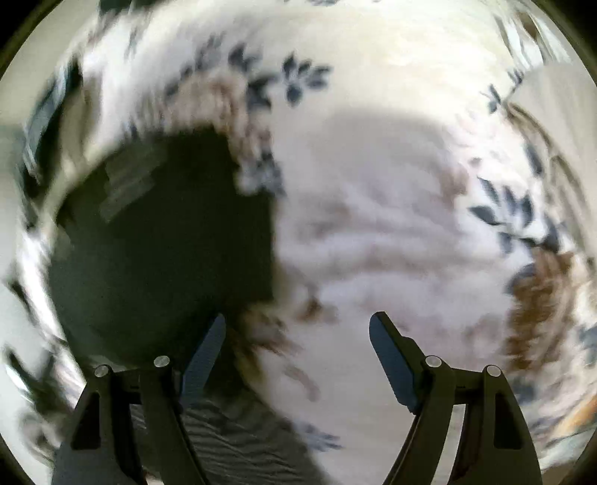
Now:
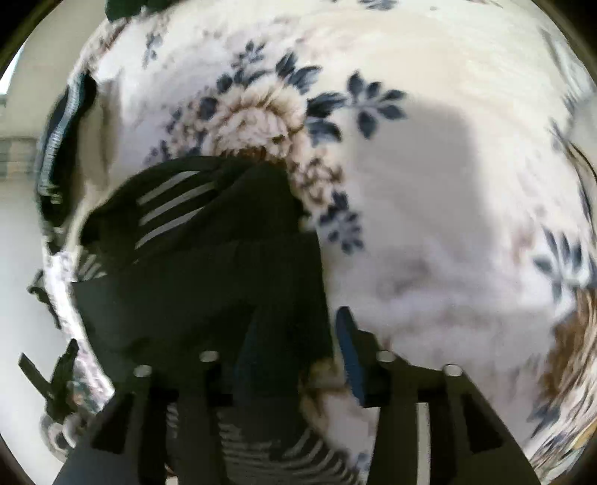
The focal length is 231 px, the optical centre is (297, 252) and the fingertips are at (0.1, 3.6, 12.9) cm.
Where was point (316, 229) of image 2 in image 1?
[247, 182]
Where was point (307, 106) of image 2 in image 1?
[247, 85]
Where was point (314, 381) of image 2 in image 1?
[246, 333]
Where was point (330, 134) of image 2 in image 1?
[263, 105]
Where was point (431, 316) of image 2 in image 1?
[356, 260]
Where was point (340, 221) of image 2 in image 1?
[267, 174]
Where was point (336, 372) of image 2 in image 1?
[269, 321]
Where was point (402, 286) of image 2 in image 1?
[323, 229]
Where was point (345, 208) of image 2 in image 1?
[271, 163]
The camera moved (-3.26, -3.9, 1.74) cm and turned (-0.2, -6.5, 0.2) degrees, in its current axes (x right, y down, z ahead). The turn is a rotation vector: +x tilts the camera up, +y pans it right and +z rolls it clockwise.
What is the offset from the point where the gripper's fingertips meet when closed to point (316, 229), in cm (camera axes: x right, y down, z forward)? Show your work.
In image 1: (247, 182)
Lens distortion: too large to triangulate
Depth ~ 15.6 cm
Right of the camera = (x - centre x) * depth / focal length = (316 - 297) * 15.6 / 231 = 1.3 cm
Down from the camera = (y - centre y) * depth / focal length = (229 - 252) * 15.6 / 231 = -1.6 cm
From the fingertips = (right, down, depth) - fingertips = (1.3, -1.6, 15.6) - (0.1, 3.6, 12.9) = (1.2, -5.2, 2.7) cm
Between the fingers? no
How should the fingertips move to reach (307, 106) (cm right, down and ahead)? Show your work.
In image 1: (247, 85)
Lens distortion: too large to triangulate
Depth ~ 14.4 cm
Right of the camera ~ 0.8 cm
Down from the camera ~ -10.7 cm
From the fingertips = (right, down, depth) - fingertips = (0.8, -10.7, 14.4) - (0.1, 3.6, 12.9) = (0.7, -14.3, 1.5) cm
Between the fingers? no
